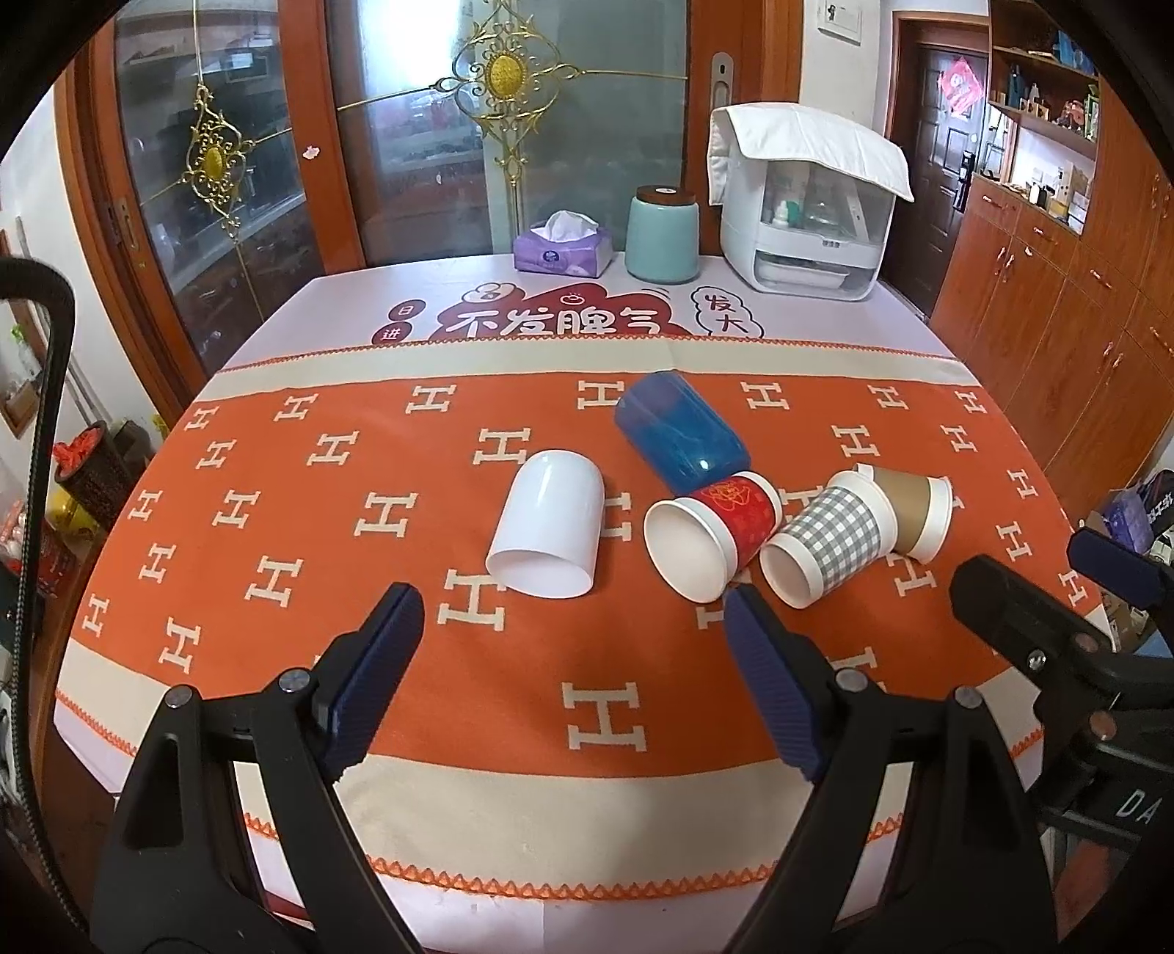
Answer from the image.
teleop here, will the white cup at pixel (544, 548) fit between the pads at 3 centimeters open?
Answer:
No
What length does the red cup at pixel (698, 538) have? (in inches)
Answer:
Estimated 3.9 inches.
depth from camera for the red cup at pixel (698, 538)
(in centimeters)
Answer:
Maybe 28.1 centimeters.
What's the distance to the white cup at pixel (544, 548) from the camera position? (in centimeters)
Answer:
Looks like 26.7 centimeters.
